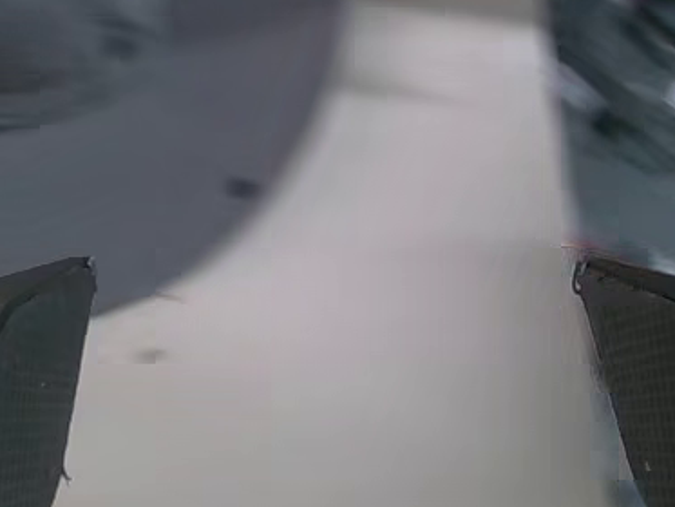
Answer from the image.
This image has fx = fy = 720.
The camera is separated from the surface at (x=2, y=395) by 6.8 cm.
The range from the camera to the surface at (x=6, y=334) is 6.9 cm.
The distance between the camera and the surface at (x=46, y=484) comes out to 7.9 cm.
